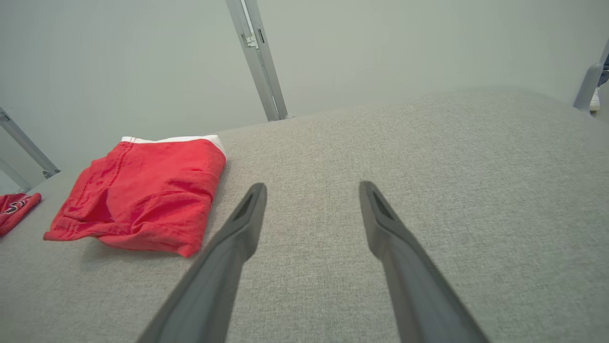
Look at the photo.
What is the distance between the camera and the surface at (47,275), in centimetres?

Its depth is about 24.9 cm.

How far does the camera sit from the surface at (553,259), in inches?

6.1 in.

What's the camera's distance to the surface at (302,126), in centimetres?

Close to 39.9 cm.

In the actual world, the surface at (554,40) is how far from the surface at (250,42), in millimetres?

My estimate is 854 mm.

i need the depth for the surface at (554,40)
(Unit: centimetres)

Maybe 61.8 cm.

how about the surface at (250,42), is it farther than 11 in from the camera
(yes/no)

yes

